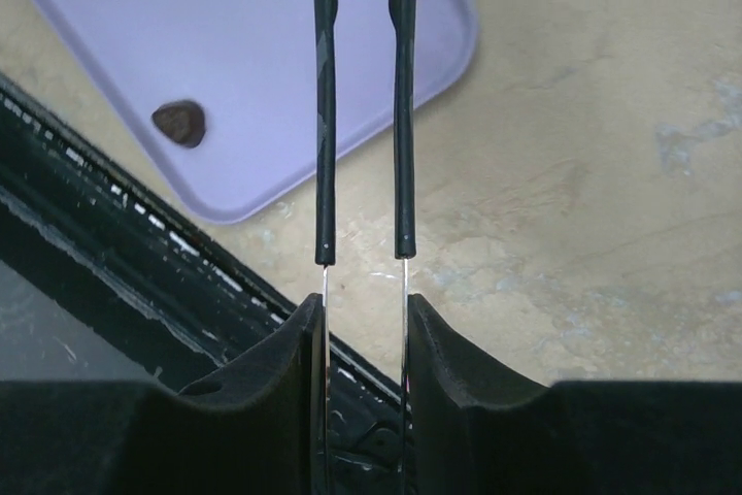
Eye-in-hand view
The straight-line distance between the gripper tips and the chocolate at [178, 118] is 20.6 cm.
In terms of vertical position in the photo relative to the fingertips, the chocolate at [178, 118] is further up.
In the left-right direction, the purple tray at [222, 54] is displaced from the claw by 9.2 cm to the left.
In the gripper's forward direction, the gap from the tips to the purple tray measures 19.2 cm.
